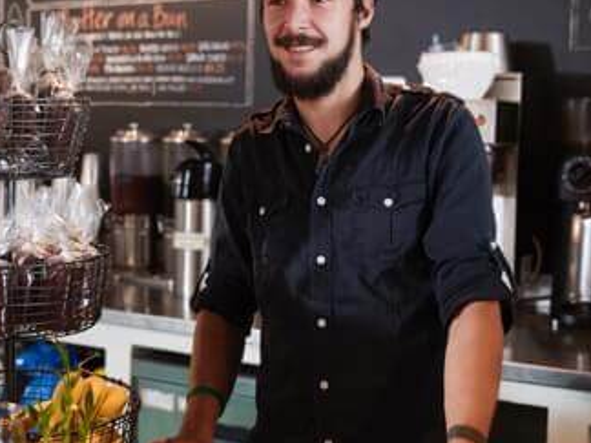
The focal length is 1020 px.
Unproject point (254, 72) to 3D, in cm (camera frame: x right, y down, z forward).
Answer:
(-14, -52, 353)

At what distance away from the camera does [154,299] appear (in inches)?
120

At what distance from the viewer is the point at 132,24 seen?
380cm

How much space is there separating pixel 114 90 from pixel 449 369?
2.51 m

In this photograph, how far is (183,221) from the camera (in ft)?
10.1

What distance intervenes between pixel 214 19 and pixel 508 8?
108 cm

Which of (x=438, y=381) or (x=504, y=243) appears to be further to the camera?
(x=504, y=243)

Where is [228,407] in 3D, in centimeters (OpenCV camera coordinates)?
(-18, 49, 272)

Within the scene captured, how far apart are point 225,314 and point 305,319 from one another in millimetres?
164

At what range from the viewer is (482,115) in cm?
268

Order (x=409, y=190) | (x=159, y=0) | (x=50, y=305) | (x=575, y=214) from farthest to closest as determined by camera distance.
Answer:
1. (x=159, y=0)
2. (x=575, y=214)
3. (x=409, y=190)
4. (x=50, y=305)

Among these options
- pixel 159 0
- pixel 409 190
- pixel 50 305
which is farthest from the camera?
pixel 159 0

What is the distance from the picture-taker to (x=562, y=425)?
2.28 m

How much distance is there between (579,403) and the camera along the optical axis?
88.7 inches

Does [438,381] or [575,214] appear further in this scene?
[575,214]

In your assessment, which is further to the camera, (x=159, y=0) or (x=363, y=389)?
(x=159, y=0)

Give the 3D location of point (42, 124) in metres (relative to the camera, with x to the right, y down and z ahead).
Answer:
(-0.34, -0.13, 1.37)

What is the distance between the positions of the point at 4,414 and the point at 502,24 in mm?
2311

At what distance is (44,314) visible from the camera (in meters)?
1.36

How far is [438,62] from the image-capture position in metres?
2.73

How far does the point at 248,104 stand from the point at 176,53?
378mm

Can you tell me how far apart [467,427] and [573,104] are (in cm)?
147

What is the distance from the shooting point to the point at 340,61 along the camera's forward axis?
1889mm
